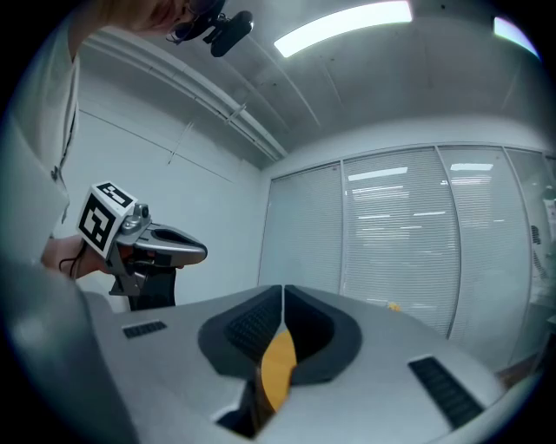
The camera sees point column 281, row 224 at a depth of 1.67 m.
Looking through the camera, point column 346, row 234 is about 1.18 m away.
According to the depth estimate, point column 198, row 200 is 1.37 m from the camera.
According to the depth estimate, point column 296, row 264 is 1.42 m from the camera.
